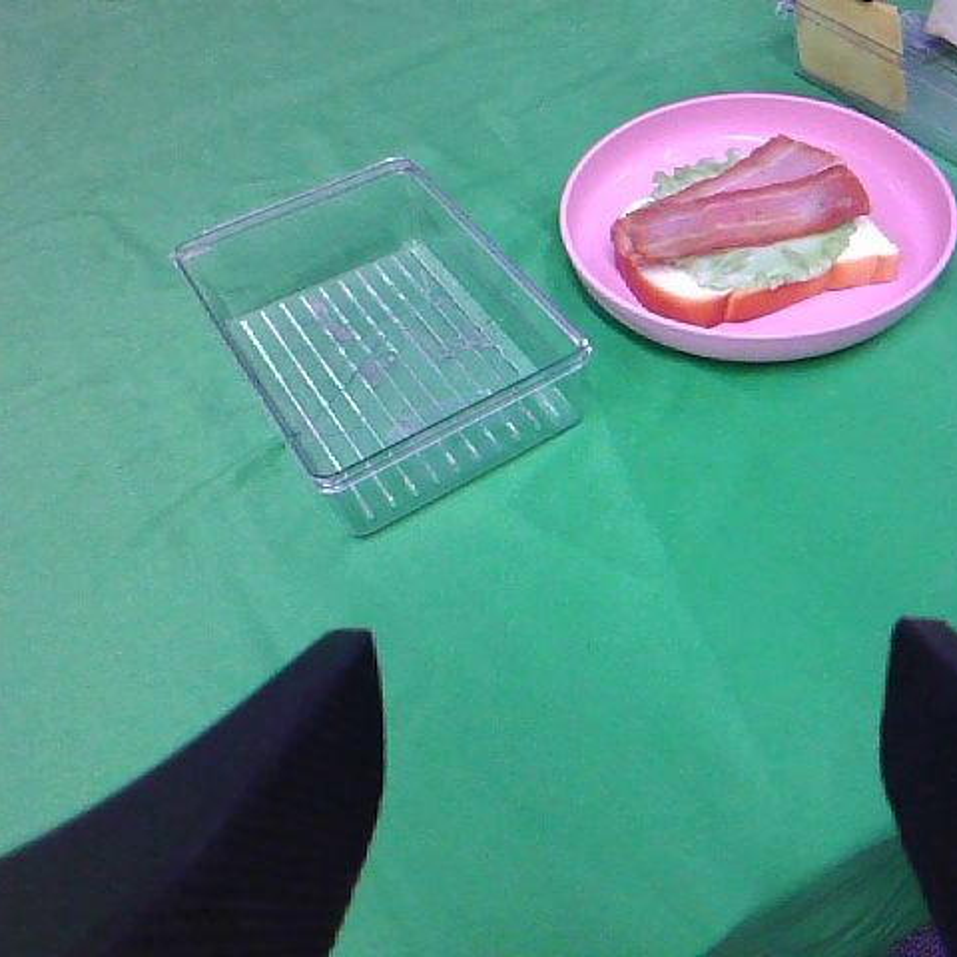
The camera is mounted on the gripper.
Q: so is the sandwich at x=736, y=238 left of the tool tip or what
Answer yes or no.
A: no
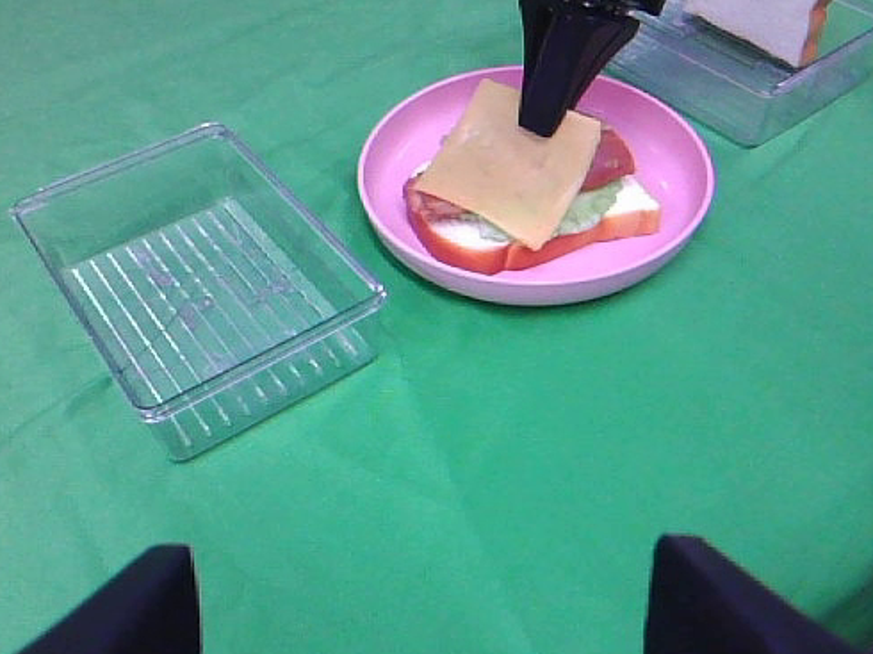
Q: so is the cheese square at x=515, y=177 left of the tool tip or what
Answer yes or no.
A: no
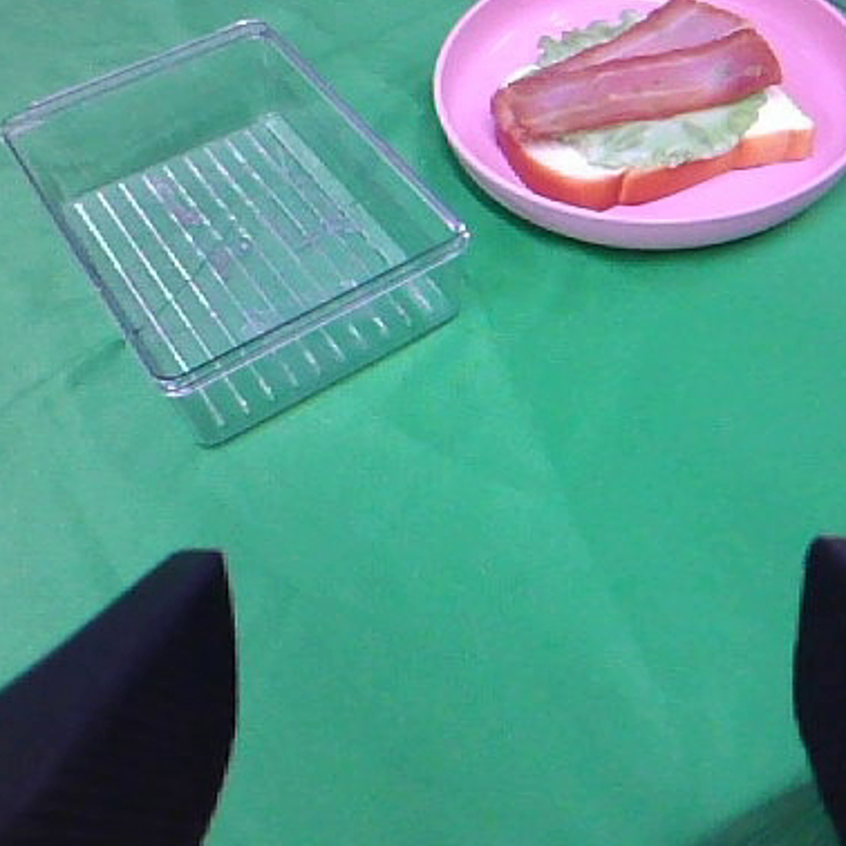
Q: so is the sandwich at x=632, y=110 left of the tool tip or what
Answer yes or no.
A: no
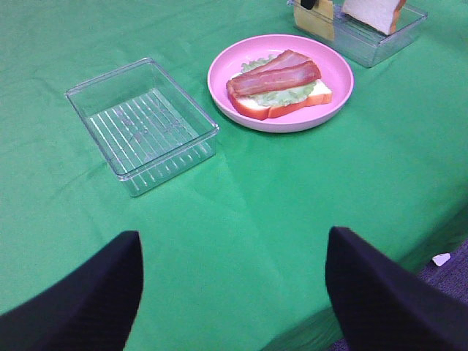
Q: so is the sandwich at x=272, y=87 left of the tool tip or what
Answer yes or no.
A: no
